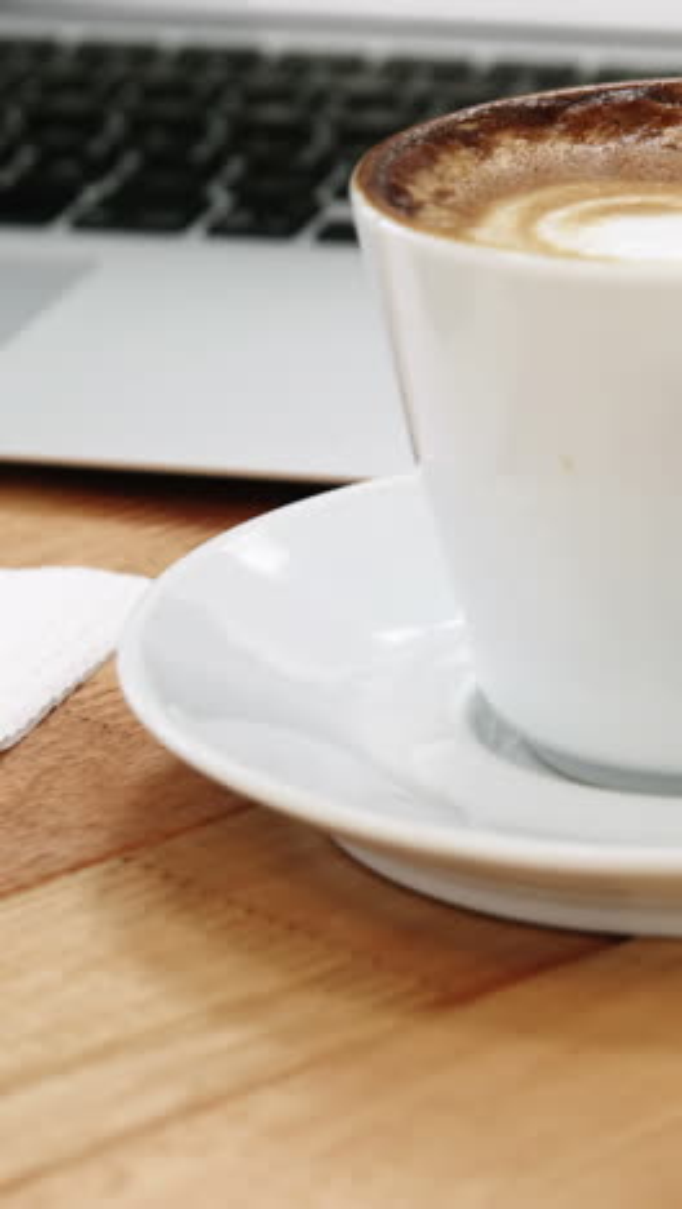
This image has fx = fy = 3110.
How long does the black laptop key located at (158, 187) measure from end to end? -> 18 millimeters
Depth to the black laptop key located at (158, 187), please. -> 615 millimeters
